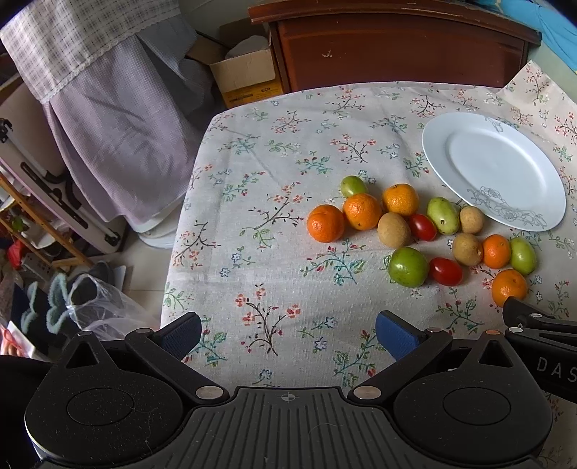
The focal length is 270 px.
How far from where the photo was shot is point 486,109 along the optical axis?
30.3 centimetres

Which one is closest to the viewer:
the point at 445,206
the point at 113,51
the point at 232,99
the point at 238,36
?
the point at 445,206

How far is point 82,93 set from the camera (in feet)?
1.038

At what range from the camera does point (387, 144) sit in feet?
0.934

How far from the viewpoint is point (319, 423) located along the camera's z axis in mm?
50

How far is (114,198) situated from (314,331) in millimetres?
515

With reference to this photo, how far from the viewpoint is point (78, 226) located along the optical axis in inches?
22.49

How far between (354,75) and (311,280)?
0.330 metres

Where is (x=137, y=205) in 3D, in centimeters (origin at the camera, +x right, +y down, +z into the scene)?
(-33.1, -9.7, 51.6)

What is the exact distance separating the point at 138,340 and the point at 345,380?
13.9cm

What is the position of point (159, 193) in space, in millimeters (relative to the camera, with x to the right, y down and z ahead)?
(-287, -123, 536)

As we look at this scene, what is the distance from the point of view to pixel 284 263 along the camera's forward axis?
0.744ft

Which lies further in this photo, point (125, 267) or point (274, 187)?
point (125, 267)

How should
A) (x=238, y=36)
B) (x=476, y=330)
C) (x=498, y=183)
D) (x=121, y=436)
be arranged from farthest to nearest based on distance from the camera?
(x=238, y=36)
(x=498, y=183)
(x=476, y=330)
(x=121, y=436)

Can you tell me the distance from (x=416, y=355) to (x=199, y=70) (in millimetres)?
567

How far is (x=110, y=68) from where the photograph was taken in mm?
315

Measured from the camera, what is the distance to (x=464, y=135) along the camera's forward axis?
0.272 meters

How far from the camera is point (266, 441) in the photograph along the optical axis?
4.5 cm

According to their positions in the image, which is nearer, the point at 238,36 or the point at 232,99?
the point at 232,99

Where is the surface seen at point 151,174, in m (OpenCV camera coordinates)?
(-0.294, -0.160, 0.504)

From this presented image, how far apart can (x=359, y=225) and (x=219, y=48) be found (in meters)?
0.657

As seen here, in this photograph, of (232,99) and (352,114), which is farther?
(232,99)

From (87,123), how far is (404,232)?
21.83 inches
